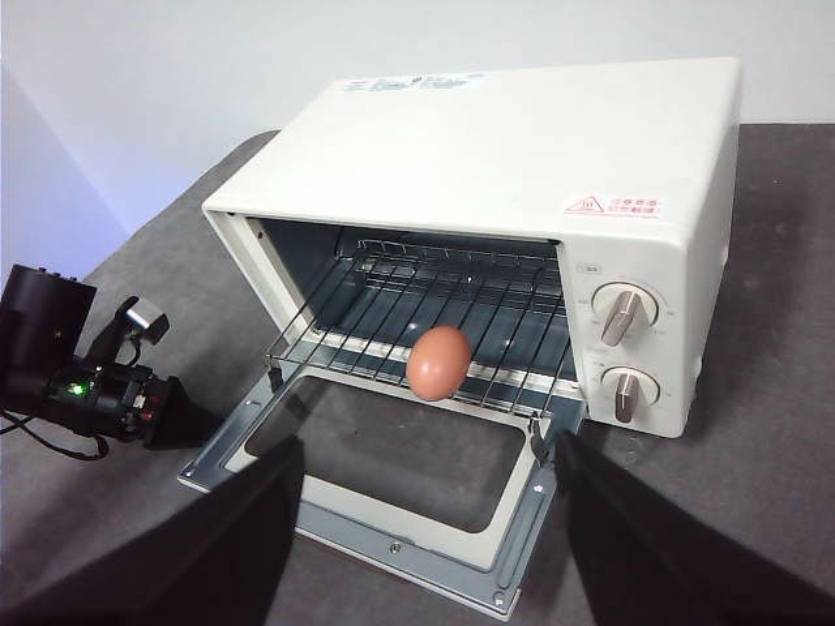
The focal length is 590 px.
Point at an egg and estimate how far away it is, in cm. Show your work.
Pixel: (440, 361)
Edges: (421, 398), (456, 328)
Size in pixels = sqrt((456 - 421)^2 + (398 - 328)^2) = 78 px
True size: about 6.0 cm
Depth = focal length * true size / size in pixels = 590 * 6.0 / 78 = 45.4 cm
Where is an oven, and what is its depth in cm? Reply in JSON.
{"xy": [522, 145], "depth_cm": 39.6}
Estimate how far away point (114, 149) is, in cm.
131.8
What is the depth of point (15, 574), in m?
0.508
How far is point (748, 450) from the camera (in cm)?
41.6
